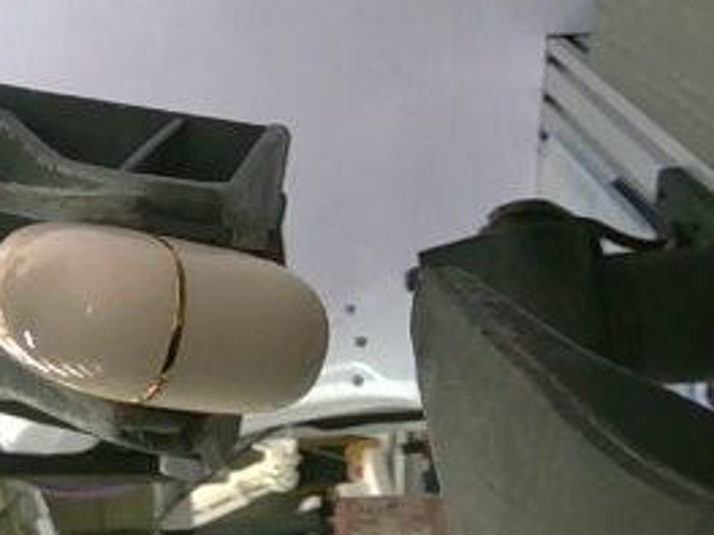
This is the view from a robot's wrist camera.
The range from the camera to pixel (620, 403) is 10cm.
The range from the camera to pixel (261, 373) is 15cm.
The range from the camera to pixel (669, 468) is 8cm.
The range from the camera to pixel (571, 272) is 48cm.
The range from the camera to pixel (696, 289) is 49cm.
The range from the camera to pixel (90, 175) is 17cm.
